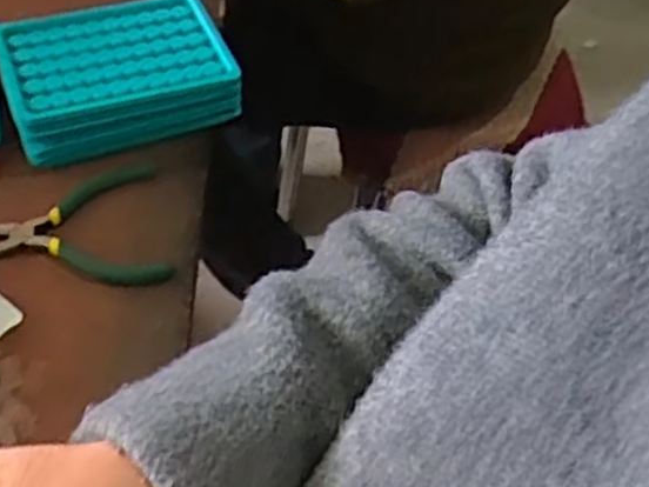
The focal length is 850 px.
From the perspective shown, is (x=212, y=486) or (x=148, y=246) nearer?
(x=212, y=486)

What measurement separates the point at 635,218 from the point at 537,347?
0.046 metres

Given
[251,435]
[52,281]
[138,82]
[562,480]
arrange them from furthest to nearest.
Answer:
[138,82] > [52,281] > [251,435] > [562,480]

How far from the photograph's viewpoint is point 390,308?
313 mm

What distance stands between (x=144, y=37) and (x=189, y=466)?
1.169 ft

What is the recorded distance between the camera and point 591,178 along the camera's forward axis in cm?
24.9

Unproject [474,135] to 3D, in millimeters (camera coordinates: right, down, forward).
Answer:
(171, -123, 969)

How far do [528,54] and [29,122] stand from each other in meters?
0.594

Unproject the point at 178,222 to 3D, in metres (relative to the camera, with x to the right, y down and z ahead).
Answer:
(-0.084, -0.012, 0.487)

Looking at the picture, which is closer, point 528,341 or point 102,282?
point 528,341

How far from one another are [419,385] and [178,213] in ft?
0.858

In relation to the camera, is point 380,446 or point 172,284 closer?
point 380,446

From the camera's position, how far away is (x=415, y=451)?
0.856 ft

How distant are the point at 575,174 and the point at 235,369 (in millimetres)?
126

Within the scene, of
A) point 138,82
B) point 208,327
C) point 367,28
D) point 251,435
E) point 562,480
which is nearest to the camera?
point 562,480

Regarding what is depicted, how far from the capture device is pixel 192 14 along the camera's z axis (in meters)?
0.562

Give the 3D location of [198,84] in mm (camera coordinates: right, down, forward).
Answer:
(-77, -97, 514)

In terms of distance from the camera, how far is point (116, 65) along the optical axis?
524 millimetres

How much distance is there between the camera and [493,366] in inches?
9.97

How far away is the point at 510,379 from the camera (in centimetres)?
25.0

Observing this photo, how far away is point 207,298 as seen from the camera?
3.776ft

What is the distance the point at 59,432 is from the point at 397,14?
1.545ft

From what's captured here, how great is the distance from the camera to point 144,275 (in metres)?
0.461
